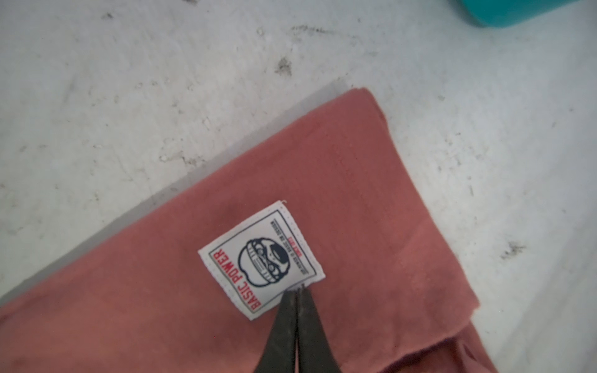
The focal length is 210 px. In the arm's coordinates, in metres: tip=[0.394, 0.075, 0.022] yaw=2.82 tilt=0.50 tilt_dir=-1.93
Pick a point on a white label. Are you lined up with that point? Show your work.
White label: pixel (260, 260)
Spot straight below the gripper: (295, 295)
Gap right in the image ≈ -0.017 m
Gap up in the image ≈ 0.019 m
Image right, in the arm's axes = (cos(yaw), sin(yaw)) = (cos(2.82), sin(2.82)) = (-0.949, 0.316)
Image up, in the arm's axes = (-sin(yaw), cos(yaw)) = (-0.316, -0.949)
Move = gap right * image right + gap up * image up = -0.017 * (-0.949, 0.316) + 0.019 * (-0.316, -0.949) = (0.010, -0.023) m
Target = tip + move = (0.394, 0.075) + (0.010, -0.023) = (0.404, 0.052) m
Length of the move = sqrt(0.010^2 + (-0.023)^2) = 0.025 m
Lined up (within 0.02 m)? 0.025 >= 0.02, so no
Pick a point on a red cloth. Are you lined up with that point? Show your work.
Red cloth: pixel (135, 310)
Spot straight below the gripper: (295, 295)
Gap right in the image ≈ -0.070 m
Gap up in the image ≈ -0.001 m
Image right, in the arm's axes = (cos(yaw), sin(yaw)) = (cos(2.82), sin(2.82)) = (-0.949, 0.316)
Image up, in the arm's axes = (-sin(yaw), cos(yaw)) = (-0.316, -0.949)
Move = gap right * image right + gap up * image up = -0.070 * (-0.949, 0.316) + (-0.001) * (-0.316, -0.949) = (0.067, -0.021) m
Target = tip + move = (0.394, 0.075) + (0.067, -0.021) = (0.461, 0.054) m
Length of the move = sqrt(0.067^2 + (-0.021)^2) = 0.070 m
Lined up (within 0.02 m)? 0.070 >= 0.02, so no
